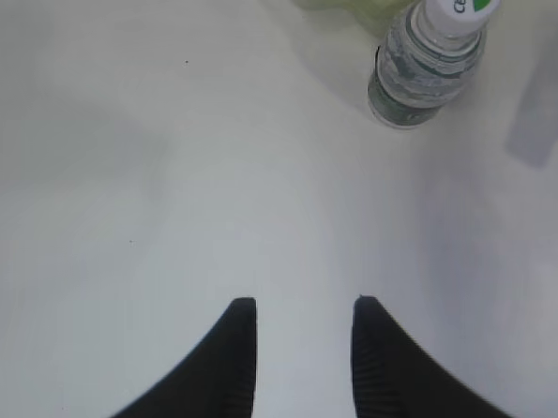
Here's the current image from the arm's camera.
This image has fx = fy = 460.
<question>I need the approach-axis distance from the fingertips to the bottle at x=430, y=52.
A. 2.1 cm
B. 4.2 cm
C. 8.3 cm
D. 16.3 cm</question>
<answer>D.</answer>
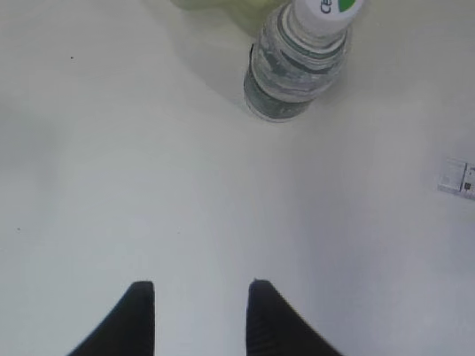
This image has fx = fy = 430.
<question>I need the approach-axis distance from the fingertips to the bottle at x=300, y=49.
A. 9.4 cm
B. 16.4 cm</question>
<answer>B.</answer>
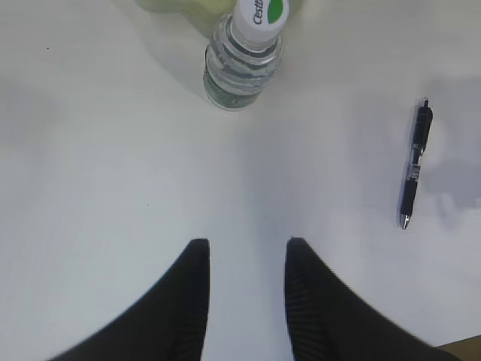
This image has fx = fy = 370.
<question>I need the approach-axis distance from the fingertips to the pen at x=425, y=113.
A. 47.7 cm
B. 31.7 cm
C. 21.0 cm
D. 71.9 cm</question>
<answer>B.</answer>
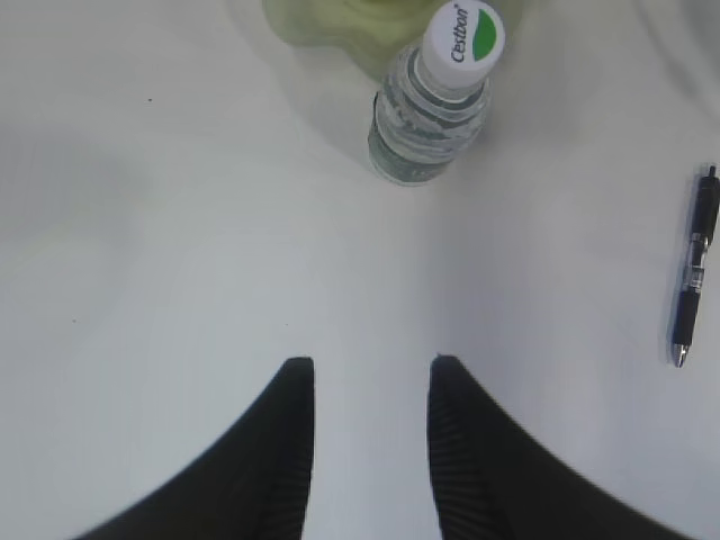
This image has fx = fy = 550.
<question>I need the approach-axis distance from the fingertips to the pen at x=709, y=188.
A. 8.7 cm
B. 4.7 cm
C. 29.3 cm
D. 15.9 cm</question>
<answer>C.</answer>
